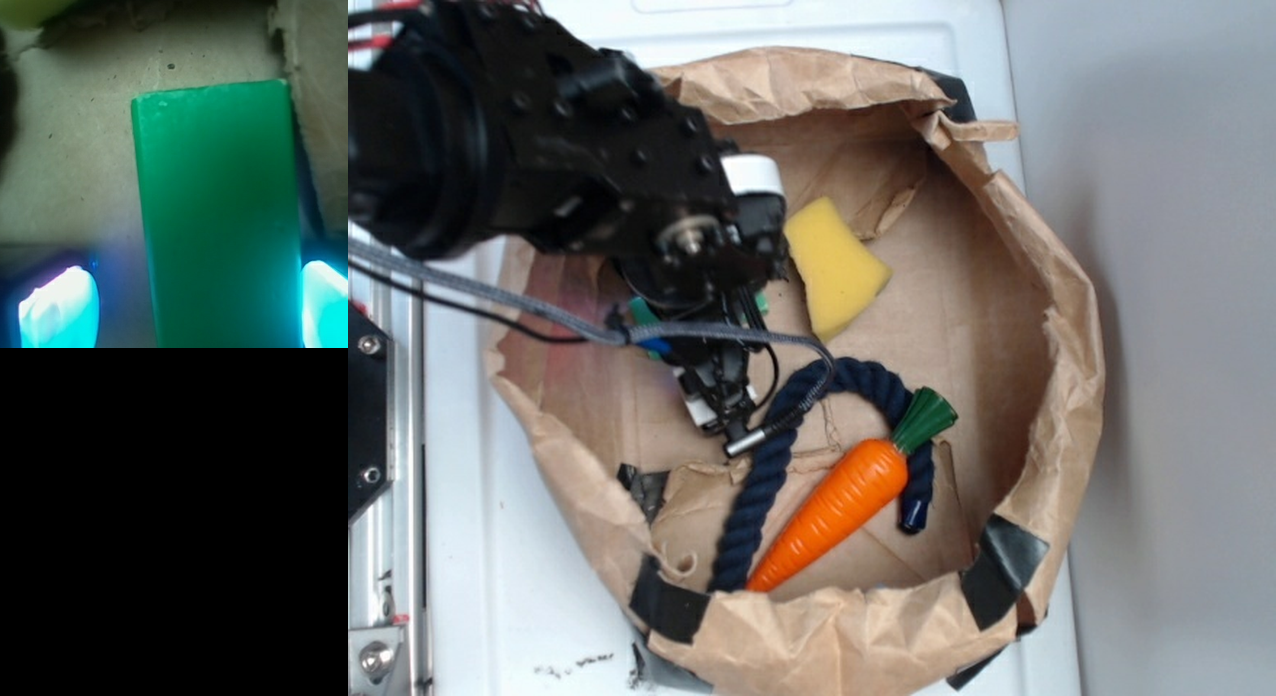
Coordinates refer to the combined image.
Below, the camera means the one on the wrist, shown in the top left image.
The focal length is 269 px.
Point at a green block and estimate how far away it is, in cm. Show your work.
Pixel: (217, 217)
Opposite edges: (144, 234), (298, 219)
Apparent size = sqrt((298 - 144)^2 + (234 - 219)^2) = 155 px
Real size ≈ 3.3 cm
Distance from the camera = focal length * real size / apparent size = 269 * 3.3 / 155 = 5.7 cm
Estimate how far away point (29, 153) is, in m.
0.063
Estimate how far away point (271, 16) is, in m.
0.056
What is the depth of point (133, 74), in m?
0.062
